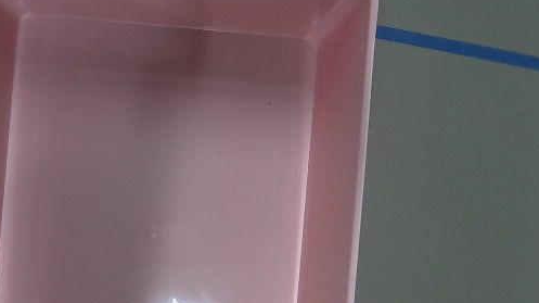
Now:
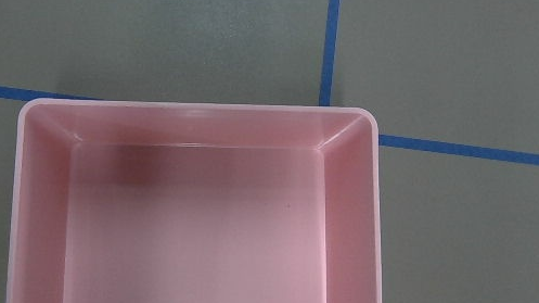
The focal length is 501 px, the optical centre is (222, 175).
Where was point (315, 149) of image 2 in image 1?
[307, 37]
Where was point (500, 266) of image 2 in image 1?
[511, 191]
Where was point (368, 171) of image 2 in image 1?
[363, 53]
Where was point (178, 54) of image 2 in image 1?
out of view
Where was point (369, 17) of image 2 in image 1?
out of view
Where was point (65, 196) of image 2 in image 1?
[9, 74]
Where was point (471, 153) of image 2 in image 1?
[493, 57]
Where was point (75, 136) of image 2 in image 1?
[20, 2]
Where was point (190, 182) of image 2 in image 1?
[156, 69]
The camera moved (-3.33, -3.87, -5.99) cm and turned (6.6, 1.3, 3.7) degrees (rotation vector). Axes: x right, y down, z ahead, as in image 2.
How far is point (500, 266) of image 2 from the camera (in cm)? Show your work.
Same point in image 1: (511, 191)
Lens distortion: small
With the camera's turn undone = (511, 191) rotated by (-6.6, -1.3, -3.7) degrees = (501, 230)
Parallax in y = 230 − 266 = -36 px
Pixels from centre = 230 − 175 = 55 px
Depth = (focal length × move down − pixels from centre × move ahead) / parallax = (501 × (-3.87) − 55 × (-5.99)) / (-36) = (-1938.87 − (-329.45)) / (-36) = -1609.42 / (-36) = 44.7 cm
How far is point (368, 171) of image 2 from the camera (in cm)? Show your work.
Same point in image 1: (363, 53)
Lens distortion: small
With the camera's turn undone = (363, 53) rotated by (-6.6, -1.3, -3.7) degrees = (342, 105)
Parallax in y = 105 − 171 = -66 px
Pixels from centre = 105 − 175 = -70 px
Depth = (focal length × move down − pixels from centre × move ahead) / parallax = (501 × (-3.87) − (-70) × (-5.99)) / (-66) = (-1938.87 − 419.3) / (-66) = -2358.17 / (-66) = 35.7 cm
